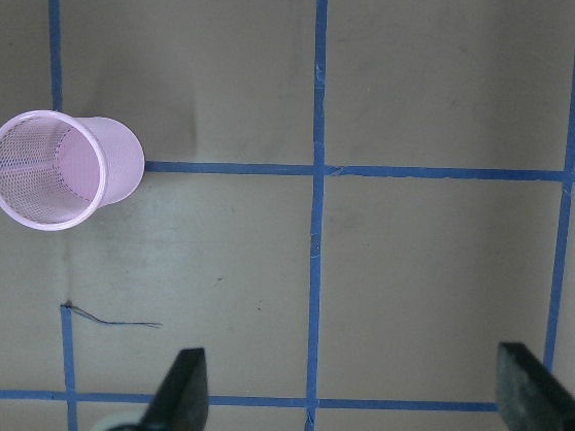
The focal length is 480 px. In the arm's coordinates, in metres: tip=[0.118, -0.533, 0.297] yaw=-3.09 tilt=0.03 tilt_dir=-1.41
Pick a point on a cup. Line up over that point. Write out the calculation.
Cup: at (59, 168)
Where the gripper would land: (328, 218)
Gap right in the picture ≈ -0.251 m
Gap up in the picture ≈ 0.054 m
Picture right, in the arm's axes = (cos(yaw), sin(yaw)) = (cos(-3.09), sin(-3.09)) = (-0.999, -0.052)
Picture up, in the arm's axes = (-sin(yaw), cos(yaw)) = (0.052, -0.999)
Move = gap right × picture right + gap up × picture up = -0.251 × (-0.999, -0.052) + 0.054 × (0.052, -0.999) = (0.254, -0.041) m
Goal = tip + move = (0.118, -0.533) + (0.254, -0.041) = (0.372, -0.574) m
Distance to move = √(0.254² + (-0.041)²) = 0.257 m
Lined up before moving (within 0.02 m)? 0.257 ≥ 0.02, so no
